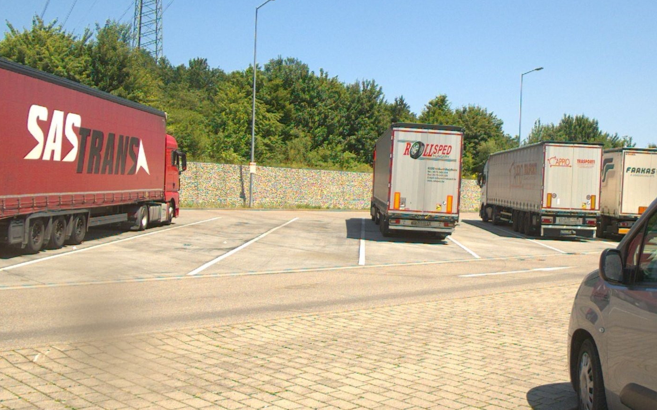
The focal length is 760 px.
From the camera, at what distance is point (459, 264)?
63.8ft

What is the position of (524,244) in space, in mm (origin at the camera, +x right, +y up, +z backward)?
(7347, -1415, -28081)

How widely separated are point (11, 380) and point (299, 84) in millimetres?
52673

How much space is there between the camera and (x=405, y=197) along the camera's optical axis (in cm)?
2658

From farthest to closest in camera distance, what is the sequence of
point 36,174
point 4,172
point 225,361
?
point 36,174 → point 4,172 → point 225,361

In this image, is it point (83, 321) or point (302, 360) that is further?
point (83, 321)

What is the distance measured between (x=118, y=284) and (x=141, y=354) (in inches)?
282

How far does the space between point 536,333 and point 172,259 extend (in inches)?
457

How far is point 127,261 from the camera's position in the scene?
17.5m

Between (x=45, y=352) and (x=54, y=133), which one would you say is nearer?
(x=45, y=352)

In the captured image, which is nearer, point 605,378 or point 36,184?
point 605,378

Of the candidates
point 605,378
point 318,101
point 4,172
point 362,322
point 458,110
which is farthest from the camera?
point 458,110

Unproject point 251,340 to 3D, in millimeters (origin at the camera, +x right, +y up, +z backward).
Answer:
(-759, -1278, -7550)

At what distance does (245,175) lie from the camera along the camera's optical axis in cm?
4904

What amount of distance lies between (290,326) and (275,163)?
44419 millimetres

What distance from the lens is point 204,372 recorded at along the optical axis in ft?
20.2

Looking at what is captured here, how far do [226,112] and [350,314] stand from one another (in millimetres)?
44125

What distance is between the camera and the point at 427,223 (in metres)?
26.8

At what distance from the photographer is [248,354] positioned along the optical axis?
6874 mm

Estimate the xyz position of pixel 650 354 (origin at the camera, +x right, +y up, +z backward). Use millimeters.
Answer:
(1811, -803, -4164)

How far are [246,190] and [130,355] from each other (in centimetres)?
4232

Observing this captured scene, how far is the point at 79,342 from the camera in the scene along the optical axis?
713 centimetres

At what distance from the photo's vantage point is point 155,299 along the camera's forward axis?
11.6m
